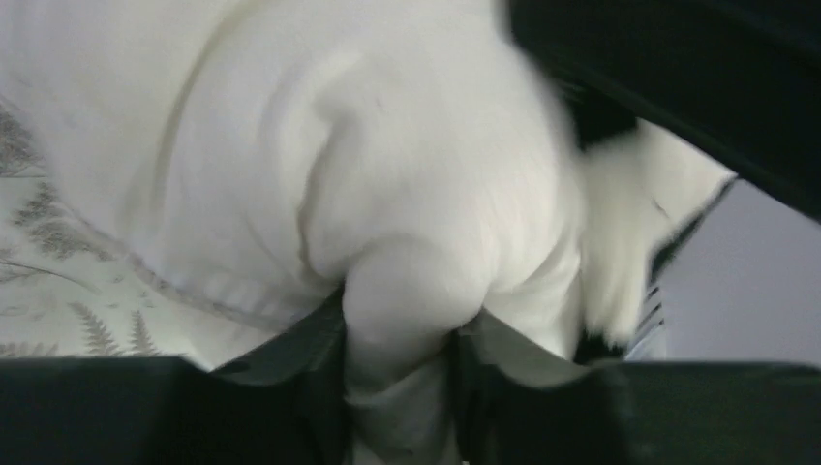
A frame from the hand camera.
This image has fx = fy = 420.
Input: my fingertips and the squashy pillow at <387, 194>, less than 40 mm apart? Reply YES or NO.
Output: NO
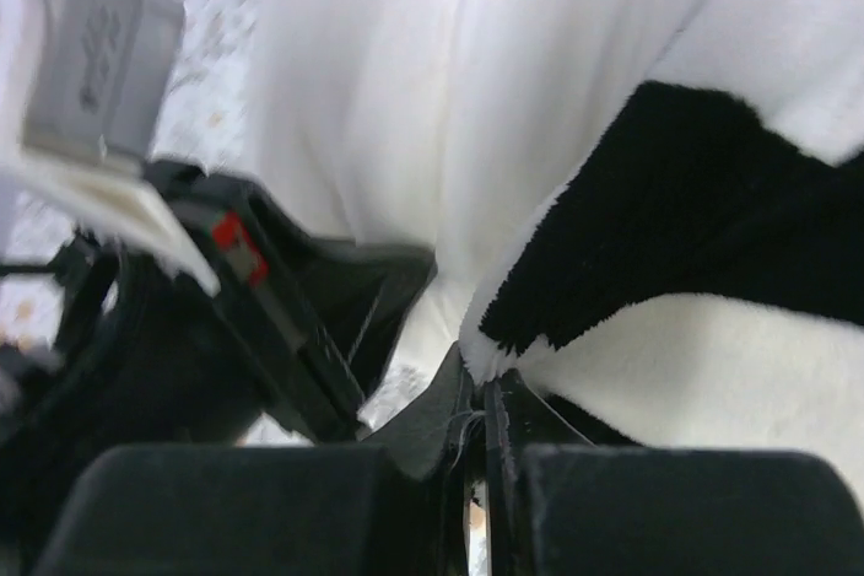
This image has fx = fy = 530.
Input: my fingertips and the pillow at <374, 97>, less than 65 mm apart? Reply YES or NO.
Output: NO
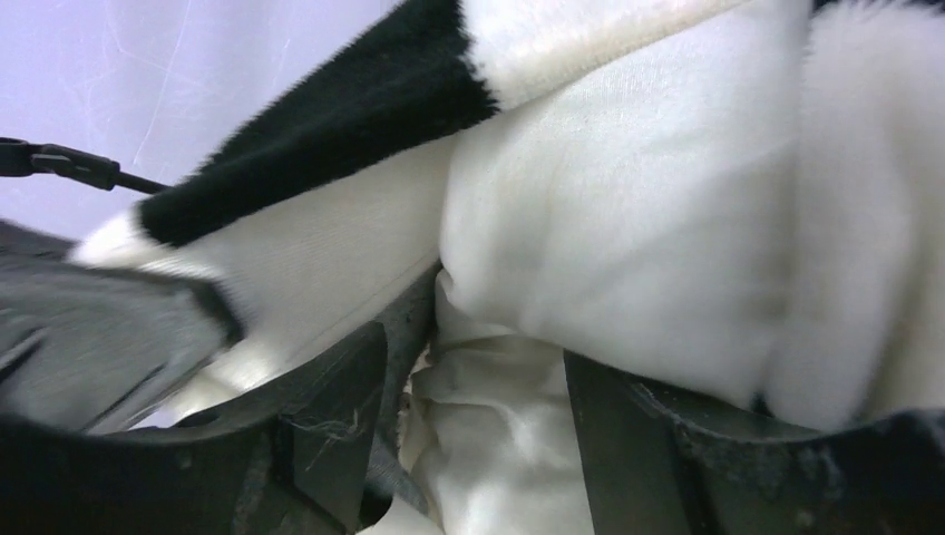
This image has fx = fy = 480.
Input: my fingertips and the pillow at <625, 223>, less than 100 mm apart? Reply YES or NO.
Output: YES
